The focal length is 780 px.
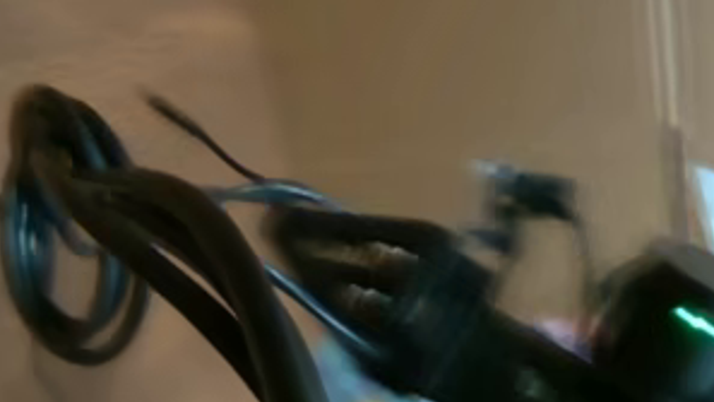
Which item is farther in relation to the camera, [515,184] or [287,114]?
[287,114]

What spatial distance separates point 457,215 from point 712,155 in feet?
0.922

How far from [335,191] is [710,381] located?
0.655 meters

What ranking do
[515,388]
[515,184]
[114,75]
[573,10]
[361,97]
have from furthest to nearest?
[361,97] → [573,10] → [114,75] → [515,184] → [515,388]

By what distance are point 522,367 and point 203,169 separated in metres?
0.458

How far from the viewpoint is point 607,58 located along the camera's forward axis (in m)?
0.821

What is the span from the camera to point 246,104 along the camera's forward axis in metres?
0.853

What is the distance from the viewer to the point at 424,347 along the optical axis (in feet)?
1.085

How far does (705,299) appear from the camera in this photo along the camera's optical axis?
31.8 centimetres

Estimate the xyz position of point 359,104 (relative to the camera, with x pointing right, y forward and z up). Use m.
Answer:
(0.002, 0.905, 0.110)

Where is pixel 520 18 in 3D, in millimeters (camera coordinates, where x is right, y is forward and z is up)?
(171, 828, 191)

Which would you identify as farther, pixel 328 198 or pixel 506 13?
pixel 328 198

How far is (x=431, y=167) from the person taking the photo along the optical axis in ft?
2.985

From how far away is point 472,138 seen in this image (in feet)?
2.910

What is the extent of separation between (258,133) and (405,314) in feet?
1.890

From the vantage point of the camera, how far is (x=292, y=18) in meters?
0.888

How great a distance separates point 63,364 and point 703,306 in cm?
40.2

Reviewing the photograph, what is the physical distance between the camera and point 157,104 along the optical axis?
679mm

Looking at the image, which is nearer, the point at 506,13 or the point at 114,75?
the point at 114,75

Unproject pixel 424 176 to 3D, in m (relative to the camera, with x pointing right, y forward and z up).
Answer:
(0.078, 0.916, 0.027)

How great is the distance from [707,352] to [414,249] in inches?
5.05

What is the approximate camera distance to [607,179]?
2.839 ft

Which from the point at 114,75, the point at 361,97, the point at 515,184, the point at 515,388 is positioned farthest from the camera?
the point at 361,97
